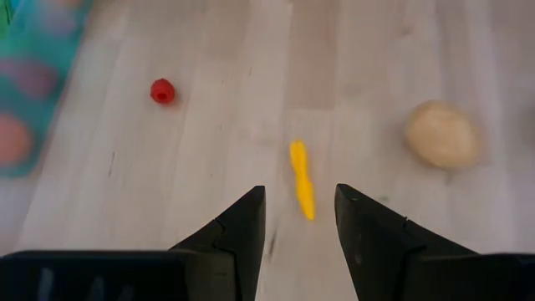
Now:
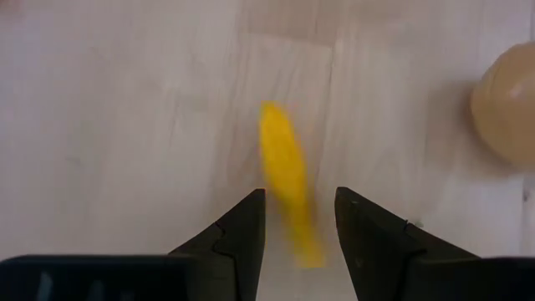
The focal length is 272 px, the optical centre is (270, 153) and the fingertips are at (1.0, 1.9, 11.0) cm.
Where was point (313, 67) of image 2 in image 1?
[323, 122]
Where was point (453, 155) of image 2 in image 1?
[399, 162]
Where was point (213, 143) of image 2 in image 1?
[274, 164]
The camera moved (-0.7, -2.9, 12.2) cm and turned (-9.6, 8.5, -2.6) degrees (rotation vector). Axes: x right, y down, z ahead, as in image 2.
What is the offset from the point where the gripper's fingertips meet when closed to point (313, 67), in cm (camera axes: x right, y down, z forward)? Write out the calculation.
In image 1: (323, 122)
Lens distortion: small
Without the rotation = (323, 122) rotated by (9.6, -8.5, 2.6) degrees = (285, 77)
Disparity in x = 285 - 313 = -28 px
Pixels from centre = 285 - 270 = 15 px
Depth = (focal length · move right - pixels from centre · move ahead) / disparity = (272 · (-0.7) - 15 · 12.2) / (-28) = (-190.4 - 183) / (-28) = -373.4 / (-28) = 13.3 cm
Right of the camera = (x - centre x) · depth / focal length = (313 - 270) · 13.3 / 272 = 2.1 cm
Down from the camera = (y - centre y) · depth / focal length = (67 - 153) · 13.3 / 272 = -4.2 cm
From the fingertips = (right, down, depth) - fingertips = (2.1, -4.2, 13.3) - (1.0, 1.9, 11.0) = (1.1, -6.1, 2.3) cm
Would the fingertips close on that exact spot? no
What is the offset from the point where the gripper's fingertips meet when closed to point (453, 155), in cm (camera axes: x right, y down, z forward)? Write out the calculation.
In image 1: (399, 162)
Lens distortion: small
Without the rotation = (399, 162) rotated by (9.6, -8.5, 2.6) degrees = (354, 122)
Disparity in x = 354 - 453 = -99 px
Pixels from centre = 354 - 270 = 84 px
Depth = (focal length · move right - pixels from centre · move ahead) / disparity = (272 · (-0.7) - 84 · 12.2) / (-99) = (-190.4 - 1024.8) / (-99) = -1215.2 / (-99) = 12.3 cm
Right of the camera = (x - centre x) · depth / focal length = (453 - 270) · 12.3 / 272 = 8.3 cm
Down from the camera = (y - centre y) · depth / focal length = (155 - 153) · 12.3 / 272 = 0.1 cm
From the fingertips = (right, down, depth) - fingertips = (8.3, 0.1, 12.3) - (1.0, 1.9, 11.0) = (7.3, -1.8, 1.3) cm
Would the fingertips close on that exact spot? no
